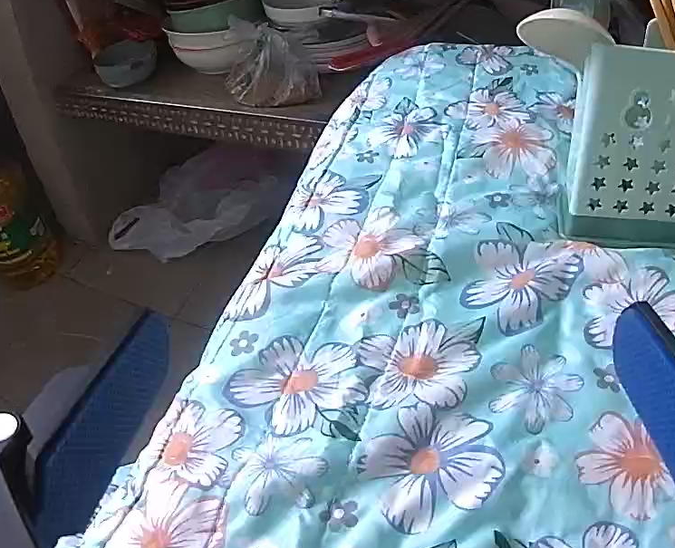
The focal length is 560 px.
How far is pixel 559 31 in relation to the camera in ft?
0.850

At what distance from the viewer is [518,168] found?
396mm

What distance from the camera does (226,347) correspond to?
0.324 meters

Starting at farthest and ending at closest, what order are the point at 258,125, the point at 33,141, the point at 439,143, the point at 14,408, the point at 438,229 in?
the point at 33,141 → the point at 14,408 → the point at 258,125 → the point at 439,143 → the point at 438,229

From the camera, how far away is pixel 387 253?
34.6 centimetres

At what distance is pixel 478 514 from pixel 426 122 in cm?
31.6

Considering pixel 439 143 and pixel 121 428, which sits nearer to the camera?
pixel 121 428

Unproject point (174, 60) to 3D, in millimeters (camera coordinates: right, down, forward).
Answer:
(-282, -347, 858)

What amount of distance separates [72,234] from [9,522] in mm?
1198

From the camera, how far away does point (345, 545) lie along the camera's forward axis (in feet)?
0.768

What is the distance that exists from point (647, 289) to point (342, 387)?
193 millimetres

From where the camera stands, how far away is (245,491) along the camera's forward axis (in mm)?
250

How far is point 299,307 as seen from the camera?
0.336 metres

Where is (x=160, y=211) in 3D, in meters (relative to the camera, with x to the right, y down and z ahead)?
(-0.370, -0.119, 1.119)

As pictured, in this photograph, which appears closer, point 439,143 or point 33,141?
point 439,143

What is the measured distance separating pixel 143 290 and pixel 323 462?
0.852 m

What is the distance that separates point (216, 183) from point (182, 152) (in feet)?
0.568

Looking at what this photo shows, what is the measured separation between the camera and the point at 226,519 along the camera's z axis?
24.2cm

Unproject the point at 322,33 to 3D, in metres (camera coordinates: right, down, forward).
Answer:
(-0.026, -0.334, 0.726)

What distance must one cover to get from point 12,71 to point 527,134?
35.15 inches

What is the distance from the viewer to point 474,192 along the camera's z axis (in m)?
0.383

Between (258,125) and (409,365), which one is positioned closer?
(409,365)

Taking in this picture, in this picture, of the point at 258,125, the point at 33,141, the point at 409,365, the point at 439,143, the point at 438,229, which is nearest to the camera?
the point at 409,365
